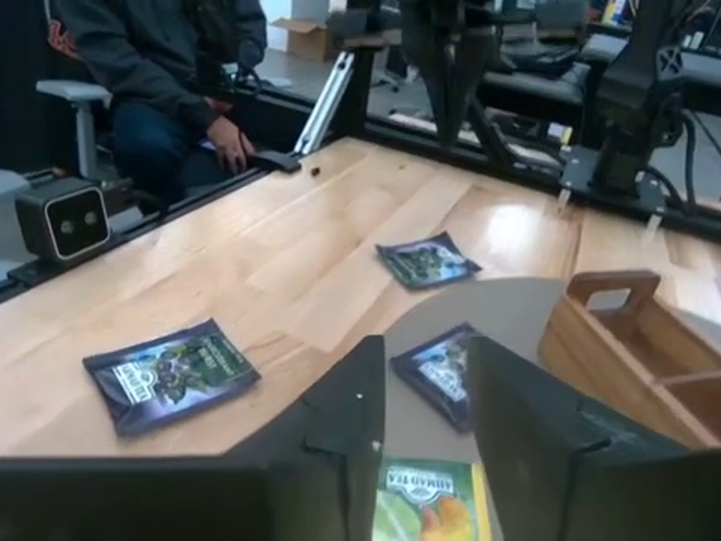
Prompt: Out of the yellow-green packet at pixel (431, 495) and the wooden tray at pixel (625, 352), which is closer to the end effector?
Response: That would be the yellow-green packet.

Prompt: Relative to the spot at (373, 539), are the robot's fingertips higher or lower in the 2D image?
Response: In the 2D image, the robot's fingertips appear higher than the spot at (373, 539).

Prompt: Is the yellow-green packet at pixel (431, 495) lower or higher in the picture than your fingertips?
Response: In the picture, the yellow-green packet at pixel (431, 495) appears lower than the fingertips.

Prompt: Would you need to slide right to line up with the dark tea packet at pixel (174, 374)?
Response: no

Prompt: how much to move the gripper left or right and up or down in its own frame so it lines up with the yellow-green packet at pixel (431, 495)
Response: It's 1.1 centimetres right and 12.1 centimetres down.

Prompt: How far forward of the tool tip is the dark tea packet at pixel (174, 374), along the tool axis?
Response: 13.4 centimetres along the approach axis.

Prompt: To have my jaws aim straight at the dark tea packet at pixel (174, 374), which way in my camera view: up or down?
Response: It's down.

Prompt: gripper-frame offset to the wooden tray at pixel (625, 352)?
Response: Move 12.5 centimetres right, 8.3 centimetres down and 14.6 centimetres forward.

